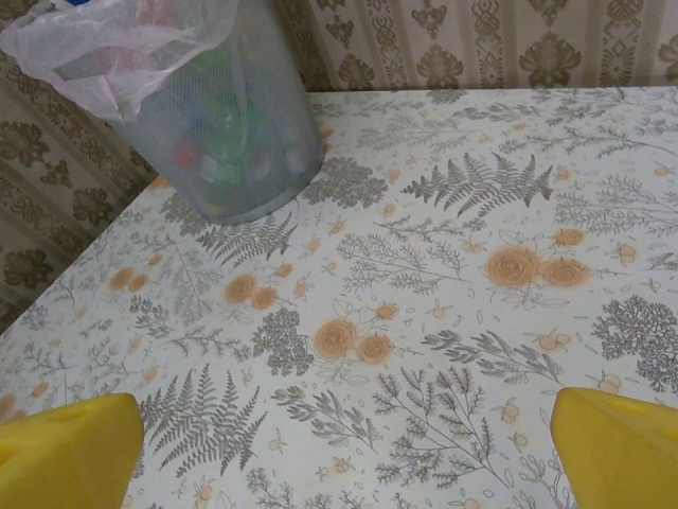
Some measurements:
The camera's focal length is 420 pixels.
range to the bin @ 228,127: 0.444 meters
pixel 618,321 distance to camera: 0.305 meters
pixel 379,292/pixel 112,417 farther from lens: pixel 379,292
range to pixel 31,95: 0.623 meters
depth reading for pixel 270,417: 0.359 meters
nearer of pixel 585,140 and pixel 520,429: pixel 520,429
